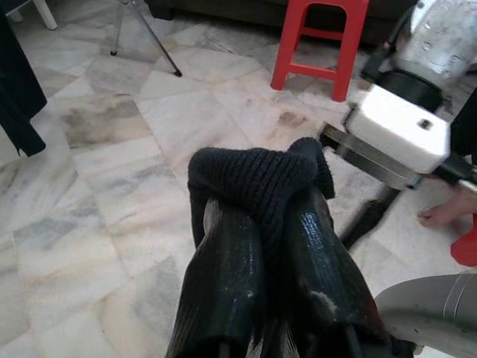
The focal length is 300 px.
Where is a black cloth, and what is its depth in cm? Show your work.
Position in the image: (257, 178)
Endpoints: (257, 149), (268, 264)
Apparent size = sqrt((268 - 257)**2 + (264 - 149)**2) = 116 px
Actual size ~ 2.7 cm
Distance = focal length * actual size / apparent size = 300 * 2.7 / 116 = 7.0 cm
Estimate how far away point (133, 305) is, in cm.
83.6
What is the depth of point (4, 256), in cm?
88.9
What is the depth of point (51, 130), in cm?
115.3
